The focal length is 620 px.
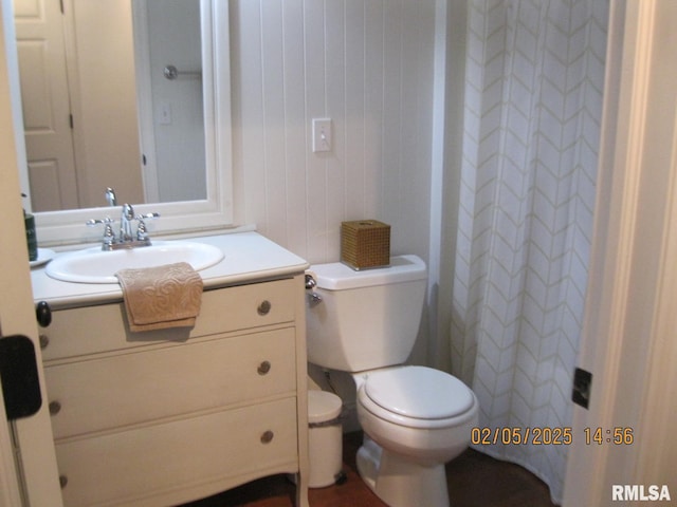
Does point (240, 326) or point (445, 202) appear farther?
point (445, 202)

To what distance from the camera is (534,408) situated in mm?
2166

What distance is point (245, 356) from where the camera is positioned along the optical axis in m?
1.75

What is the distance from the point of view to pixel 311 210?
2.28 metres

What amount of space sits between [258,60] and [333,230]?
659 millimetres

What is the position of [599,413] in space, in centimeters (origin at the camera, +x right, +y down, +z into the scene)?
(35, 22, 85)

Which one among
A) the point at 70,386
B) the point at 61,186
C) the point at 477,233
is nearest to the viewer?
the point at 70,386

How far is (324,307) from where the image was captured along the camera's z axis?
2.12 meters

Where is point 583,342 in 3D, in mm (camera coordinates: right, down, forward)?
(343, 125, 875)

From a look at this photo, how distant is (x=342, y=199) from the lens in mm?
2318

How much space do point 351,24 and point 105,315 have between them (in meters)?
1.32

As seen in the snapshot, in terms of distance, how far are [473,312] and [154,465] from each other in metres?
1.26

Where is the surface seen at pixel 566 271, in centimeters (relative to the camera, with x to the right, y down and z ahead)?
(72, 6, 198)

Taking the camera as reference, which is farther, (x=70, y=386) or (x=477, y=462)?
(x=477, y=462)

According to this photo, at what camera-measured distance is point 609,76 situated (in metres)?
0.79

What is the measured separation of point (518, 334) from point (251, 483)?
1.07m

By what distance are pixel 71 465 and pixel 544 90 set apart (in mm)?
1730

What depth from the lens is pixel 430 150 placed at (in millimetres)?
2434

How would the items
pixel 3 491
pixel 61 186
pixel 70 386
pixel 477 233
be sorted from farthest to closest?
1. pixel 477 233
2. pixel 61 186
3. pixel 70 386
4. pixel 3 491

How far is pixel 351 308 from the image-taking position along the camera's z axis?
6.98ft

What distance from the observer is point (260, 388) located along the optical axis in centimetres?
180

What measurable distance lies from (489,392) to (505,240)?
1.86 feet

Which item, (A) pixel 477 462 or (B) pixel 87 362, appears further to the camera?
(A) pixel 477 462
